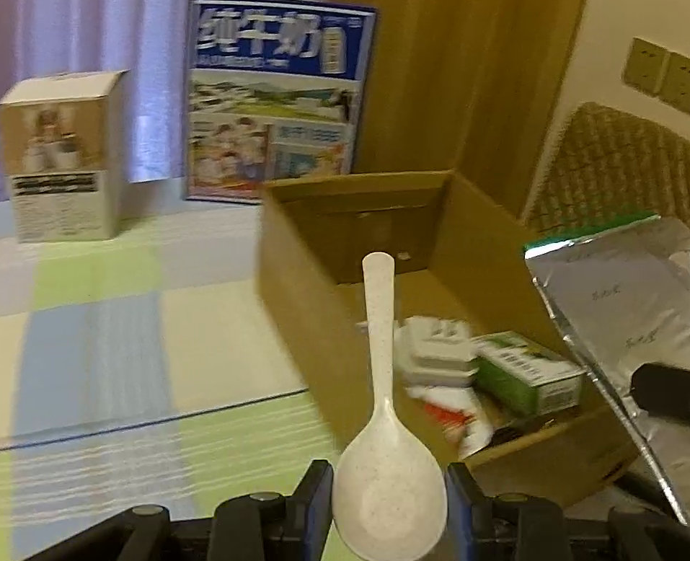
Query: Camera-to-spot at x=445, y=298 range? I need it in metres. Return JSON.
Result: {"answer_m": 0.587}
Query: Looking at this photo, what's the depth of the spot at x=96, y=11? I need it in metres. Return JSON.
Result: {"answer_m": 1.214}
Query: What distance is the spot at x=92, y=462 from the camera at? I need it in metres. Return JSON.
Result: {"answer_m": 0.360}
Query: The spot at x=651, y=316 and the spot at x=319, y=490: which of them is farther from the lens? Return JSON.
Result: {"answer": "spot at x=651, y=316"}
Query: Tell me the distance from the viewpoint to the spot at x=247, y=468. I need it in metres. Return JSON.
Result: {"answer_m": 0.377}
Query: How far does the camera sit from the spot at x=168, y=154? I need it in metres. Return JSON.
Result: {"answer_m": 1.512}
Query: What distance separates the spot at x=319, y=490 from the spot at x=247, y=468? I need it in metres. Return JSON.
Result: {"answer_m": 0.277}
